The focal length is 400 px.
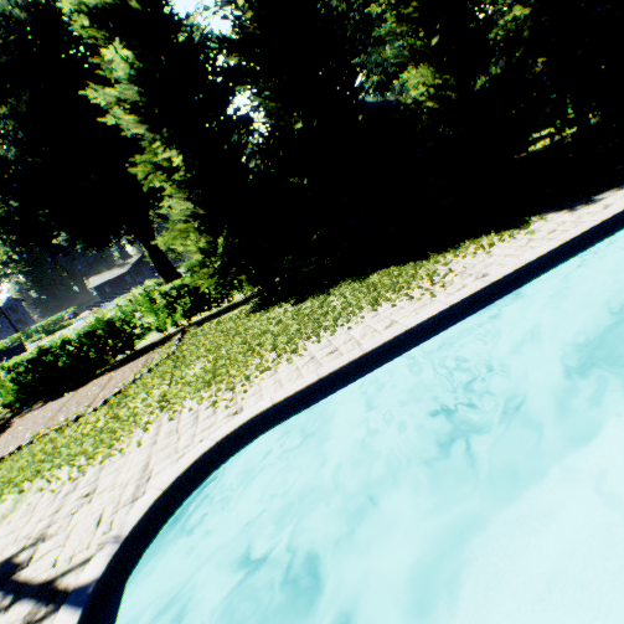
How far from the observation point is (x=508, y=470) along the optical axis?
21.1ft

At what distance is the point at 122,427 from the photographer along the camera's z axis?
839 centimetres

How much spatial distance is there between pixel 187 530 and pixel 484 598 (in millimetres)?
4035

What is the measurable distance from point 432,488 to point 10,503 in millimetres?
7627

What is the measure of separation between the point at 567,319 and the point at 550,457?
2619 millimetres

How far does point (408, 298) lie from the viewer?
7740 millimetres

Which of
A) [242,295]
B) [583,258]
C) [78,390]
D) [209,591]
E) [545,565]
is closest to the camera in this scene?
[545,565]

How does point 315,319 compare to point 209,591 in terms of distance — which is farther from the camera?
point 315,319

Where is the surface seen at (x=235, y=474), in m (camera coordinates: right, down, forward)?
(-1.16, 2.49, 6.12)

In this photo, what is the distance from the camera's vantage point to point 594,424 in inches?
248

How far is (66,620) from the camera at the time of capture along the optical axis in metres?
3.93

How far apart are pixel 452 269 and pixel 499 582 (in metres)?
5.52

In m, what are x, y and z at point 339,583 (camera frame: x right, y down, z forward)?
(0.45, 4.33, 6.25)

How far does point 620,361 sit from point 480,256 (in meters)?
3.31

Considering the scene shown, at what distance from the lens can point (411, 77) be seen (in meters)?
14.6

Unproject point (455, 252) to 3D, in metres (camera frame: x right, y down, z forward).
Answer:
(3.39, -1.39, 9.12)

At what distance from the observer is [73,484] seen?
6.98 m

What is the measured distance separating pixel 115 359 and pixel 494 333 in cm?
1449

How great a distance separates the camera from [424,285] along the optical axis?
811 centimetres

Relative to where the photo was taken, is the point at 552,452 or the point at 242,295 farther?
the point at 242,295

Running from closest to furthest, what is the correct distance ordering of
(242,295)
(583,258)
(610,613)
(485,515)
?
(610,613), (485,515), (583,258), (242,295)

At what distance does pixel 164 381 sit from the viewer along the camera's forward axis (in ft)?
34.2

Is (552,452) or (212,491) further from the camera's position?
(552,452)
